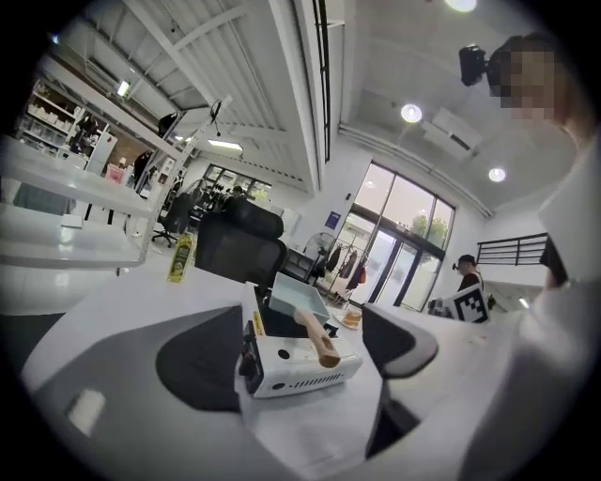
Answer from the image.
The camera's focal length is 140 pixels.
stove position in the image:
(x=301, y=367)
